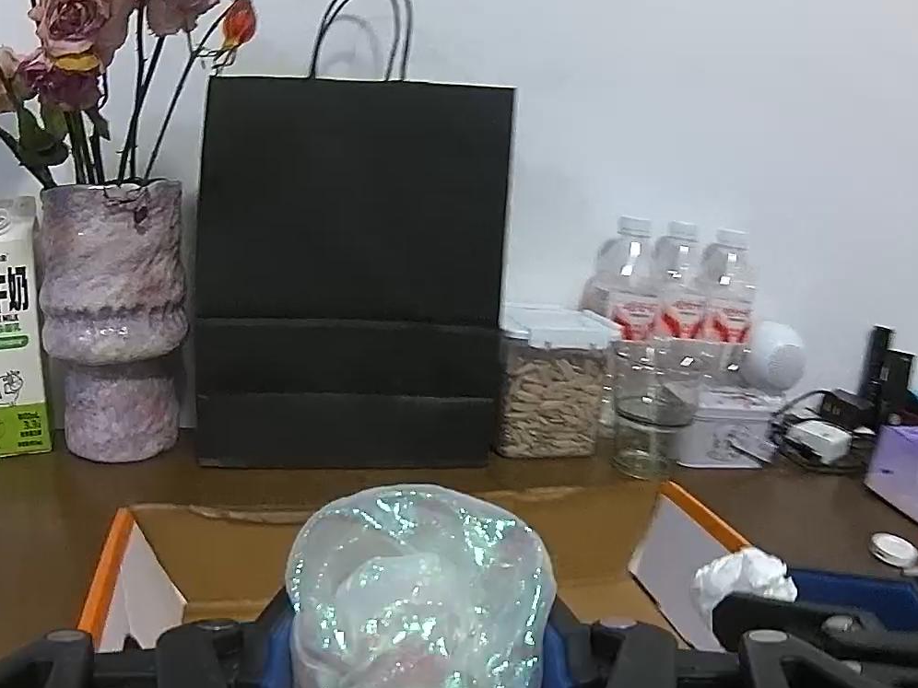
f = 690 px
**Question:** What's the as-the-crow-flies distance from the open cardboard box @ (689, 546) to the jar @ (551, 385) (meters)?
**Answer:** about 0.245 meters

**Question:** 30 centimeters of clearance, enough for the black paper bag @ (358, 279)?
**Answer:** yes

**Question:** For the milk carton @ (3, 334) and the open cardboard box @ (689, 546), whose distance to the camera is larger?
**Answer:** the milk carton

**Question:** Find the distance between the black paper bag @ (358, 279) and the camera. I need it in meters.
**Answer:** about 0.544 meters

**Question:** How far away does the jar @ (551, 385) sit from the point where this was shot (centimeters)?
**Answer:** about 60.1 centimeters

